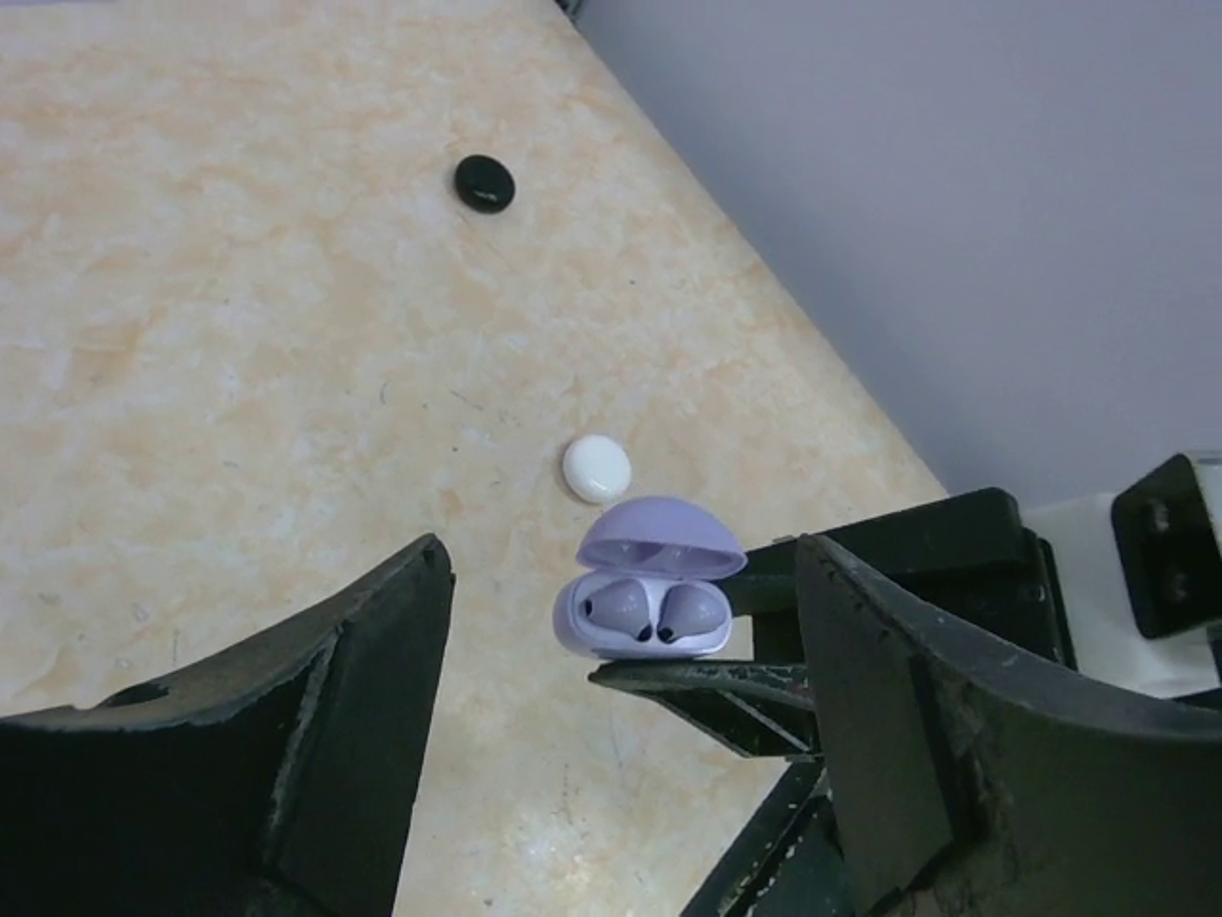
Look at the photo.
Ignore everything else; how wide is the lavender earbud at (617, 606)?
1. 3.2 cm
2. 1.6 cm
2
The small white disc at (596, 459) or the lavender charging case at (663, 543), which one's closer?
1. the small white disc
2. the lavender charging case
2
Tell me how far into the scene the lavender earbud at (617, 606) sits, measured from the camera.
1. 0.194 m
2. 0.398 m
1
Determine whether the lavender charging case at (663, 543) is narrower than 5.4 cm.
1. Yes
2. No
1
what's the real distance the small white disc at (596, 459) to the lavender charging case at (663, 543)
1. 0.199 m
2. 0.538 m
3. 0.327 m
3
